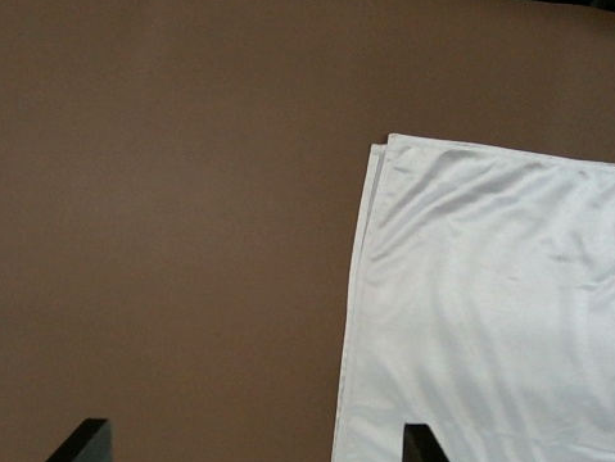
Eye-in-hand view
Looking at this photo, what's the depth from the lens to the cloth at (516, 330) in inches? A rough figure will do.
around 24 in
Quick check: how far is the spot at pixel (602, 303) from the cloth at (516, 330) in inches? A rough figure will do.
around 4 in
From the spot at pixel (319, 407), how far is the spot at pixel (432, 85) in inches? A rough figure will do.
around 17 in
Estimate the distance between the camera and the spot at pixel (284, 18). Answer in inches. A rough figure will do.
around 25 in
